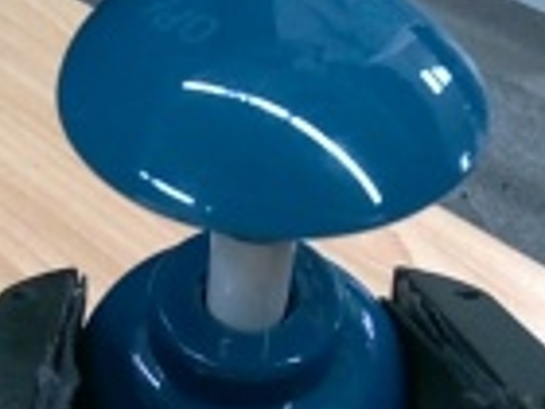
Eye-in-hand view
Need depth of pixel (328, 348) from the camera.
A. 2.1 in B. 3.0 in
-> B
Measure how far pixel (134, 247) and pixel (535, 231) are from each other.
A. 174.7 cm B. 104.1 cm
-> B
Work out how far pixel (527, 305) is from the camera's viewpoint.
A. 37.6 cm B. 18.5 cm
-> A
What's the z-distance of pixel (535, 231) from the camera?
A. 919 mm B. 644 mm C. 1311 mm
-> C
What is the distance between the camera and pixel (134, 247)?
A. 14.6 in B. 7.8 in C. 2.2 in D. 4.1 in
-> A
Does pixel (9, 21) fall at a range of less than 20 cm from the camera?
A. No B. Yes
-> A
